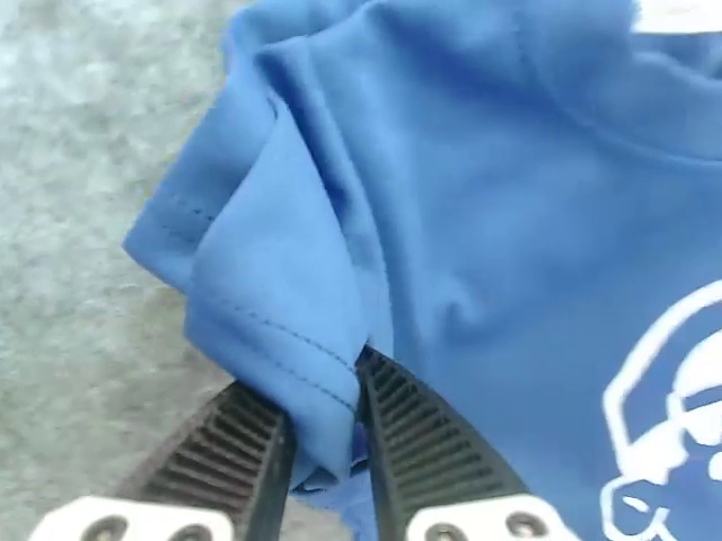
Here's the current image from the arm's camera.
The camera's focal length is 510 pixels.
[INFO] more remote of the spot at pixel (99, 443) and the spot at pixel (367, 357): The spot at pixel (99, 443)
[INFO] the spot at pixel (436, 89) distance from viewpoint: 130 mm
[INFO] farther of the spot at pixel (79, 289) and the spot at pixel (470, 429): The spot at pixel (79, 289)
